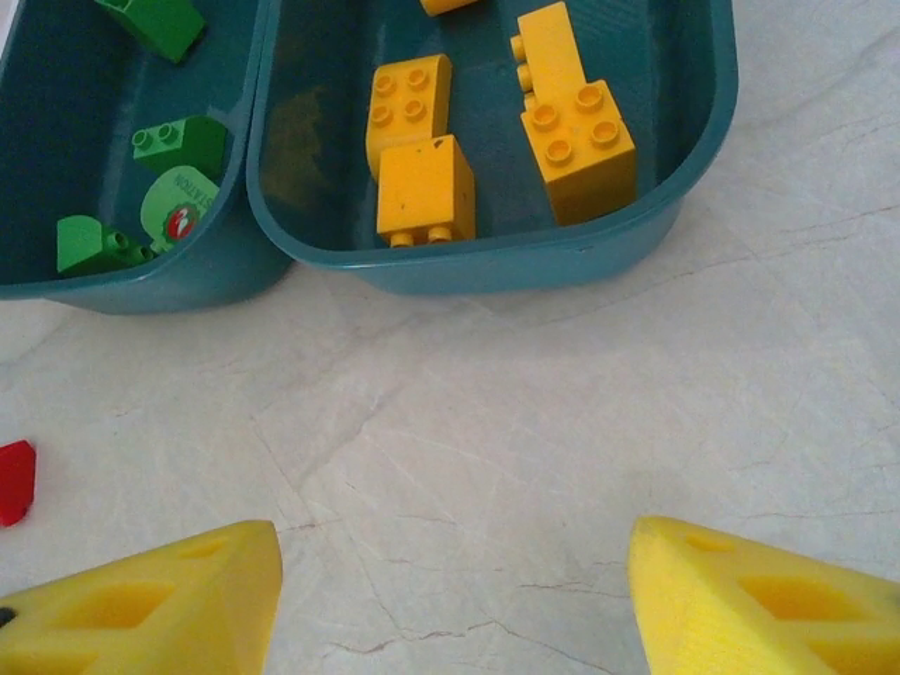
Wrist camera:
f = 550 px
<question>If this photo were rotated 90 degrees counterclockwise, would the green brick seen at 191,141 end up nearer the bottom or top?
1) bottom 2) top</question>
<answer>1) bottom</answer>
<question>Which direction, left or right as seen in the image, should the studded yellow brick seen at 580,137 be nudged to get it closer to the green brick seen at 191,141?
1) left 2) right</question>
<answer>1) left</answer>
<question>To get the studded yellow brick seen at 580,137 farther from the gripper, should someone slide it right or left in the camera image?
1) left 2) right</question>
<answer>2) right</answer>
